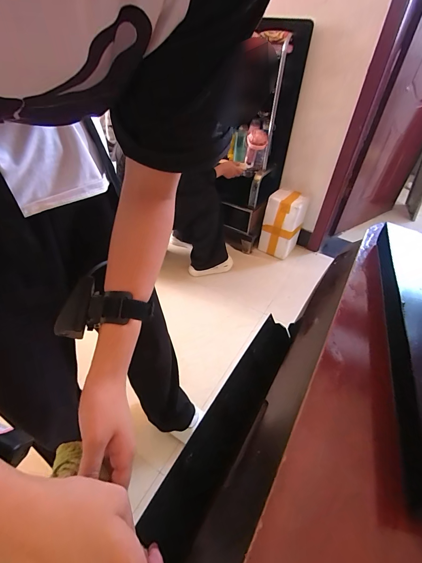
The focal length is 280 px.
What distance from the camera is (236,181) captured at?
1.606 meters

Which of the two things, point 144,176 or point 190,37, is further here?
point 144,176

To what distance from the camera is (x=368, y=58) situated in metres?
1.226

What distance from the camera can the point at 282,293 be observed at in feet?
5.179

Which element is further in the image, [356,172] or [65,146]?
[356,172]

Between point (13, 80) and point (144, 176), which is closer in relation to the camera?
point (13, 80)

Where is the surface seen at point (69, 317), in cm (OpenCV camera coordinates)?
(-15.7, 4.0, 31.1)

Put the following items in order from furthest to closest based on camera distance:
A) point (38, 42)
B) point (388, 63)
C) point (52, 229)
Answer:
1. point (388, 63)
2. point (52, 229)
3. point (38, 42)

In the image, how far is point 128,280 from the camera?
1.058 feet

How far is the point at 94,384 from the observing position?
275mm

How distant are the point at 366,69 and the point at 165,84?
1464mm

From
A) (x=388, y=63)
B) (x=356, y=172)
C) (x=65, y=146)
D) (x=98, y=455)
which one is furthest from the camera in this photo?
(x=356, y=172)

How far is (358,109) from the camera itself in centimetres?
132.4

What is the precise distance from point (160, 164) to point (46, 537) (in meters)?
0.300

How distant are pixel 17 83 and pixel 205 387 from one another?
1.057m

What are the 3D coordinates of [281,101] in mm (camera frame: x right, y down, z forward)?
(361, -917, 1438)

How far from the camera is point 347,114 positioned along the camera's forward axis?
1.350m

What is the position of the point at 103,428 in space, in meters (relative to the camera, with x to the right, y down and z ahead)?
(-0.100, 0.136, 0.260)

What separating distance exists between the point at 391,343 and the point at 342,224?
1.914 meters

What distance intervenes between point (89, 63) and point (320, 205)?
1619mm

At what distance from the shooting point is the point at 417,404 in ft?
0.716

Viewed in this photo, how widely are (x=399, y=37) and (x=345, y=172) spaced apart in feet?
1.851

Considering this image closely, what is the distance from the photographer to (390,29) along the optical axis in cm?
115.9
